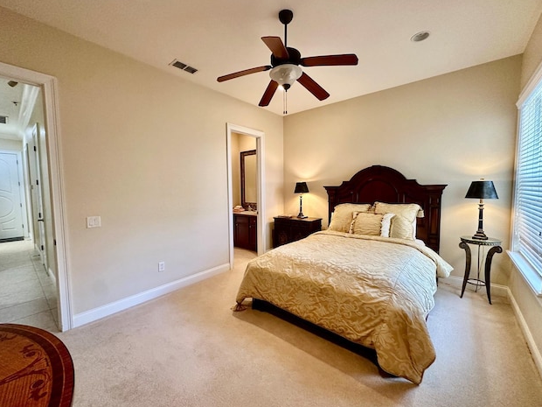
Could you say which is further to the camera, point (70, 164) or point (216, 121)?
point (216, 121)

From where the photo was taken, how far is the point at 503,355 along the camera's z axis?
6.35 feet

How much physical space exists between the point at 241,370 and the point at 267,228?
3056 millimetres

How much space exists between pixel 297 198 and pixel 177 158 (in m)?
2.59

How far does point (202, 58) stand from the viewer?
8.87ft

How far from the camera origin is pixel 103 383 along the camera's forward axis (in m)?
1.70

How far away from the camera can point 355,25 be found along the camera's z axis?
7.23 feet

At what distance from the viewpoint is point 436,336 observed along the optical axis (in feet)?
7.21

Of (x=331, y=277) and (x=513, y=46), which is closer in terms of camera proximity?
(x=331, y=277)

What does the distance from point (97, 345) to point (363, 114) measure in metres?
4.55

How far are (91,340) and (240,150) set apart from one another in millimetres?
4588

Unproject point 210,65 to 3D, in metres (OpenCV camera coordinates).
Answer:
(-0.74, -1.68, 2.85)

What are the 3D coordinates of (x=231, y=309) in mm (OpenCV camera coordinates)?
(-456, 1210, 2701)

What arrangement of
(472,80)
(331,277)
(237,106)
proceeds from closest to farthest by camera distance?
(331,277) → (472,80) → (237,106)

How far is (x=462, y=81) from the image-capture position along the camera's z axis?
3.10 metres

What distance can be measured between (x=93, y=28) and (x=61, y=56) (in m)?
0.41

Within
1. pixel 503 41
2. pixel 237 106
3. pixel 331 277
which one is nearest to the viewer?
pixel 331 277

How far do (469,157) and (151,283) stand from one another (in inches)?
175

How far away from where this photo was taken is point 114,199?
2.62 metres

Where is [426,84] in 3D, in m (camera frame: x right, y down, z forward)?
(2.21, -1.70, 3.36)

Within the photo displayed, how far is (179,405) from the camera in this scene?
1.53 metres

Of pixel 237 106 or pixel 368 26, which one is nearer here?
pixel 368 26

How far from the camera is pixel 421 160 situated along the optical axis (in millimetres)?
3476
